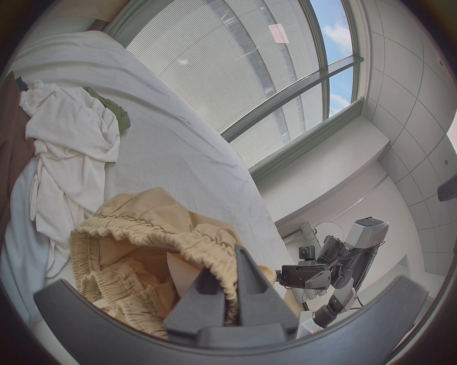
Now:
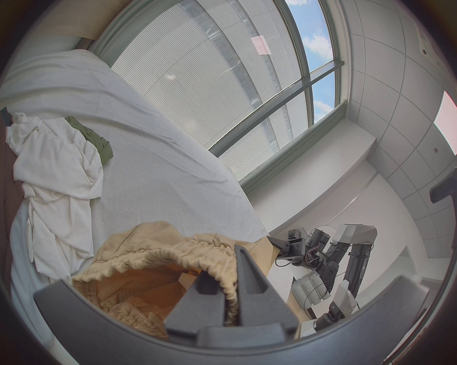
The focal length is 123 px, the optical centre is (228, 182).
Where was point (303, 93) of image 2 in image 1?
[319, 84]
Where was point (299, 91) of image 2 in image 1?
[315, 83]
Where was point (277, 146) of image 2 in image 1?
[288, 137]
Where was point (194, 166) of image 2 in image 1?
[207, 147]
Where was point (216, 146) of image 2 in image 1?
[227, 132]
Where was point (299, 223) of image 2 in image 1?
[303, 217]
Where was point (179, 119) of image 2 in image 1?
[192, 102]
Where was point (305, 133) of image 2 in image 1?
[318, 126]
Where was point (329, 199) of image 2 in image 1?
[337, 196]
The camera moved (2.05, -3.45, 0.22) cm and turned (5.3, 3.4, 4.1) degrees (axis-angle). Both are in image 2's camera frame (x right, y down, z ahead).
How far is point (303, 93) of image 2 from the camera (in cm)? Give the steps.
Same point in image 1: (319, 84)
Lens distortion: too large to triangulate
Depth by eye ≈ 130.3 cm
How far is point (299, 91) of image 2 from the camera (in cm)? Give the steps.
Same point in image 1: (315, 83)
Lens distortion: too large to triangulate
Depth by eye ≈ 117.5 cm
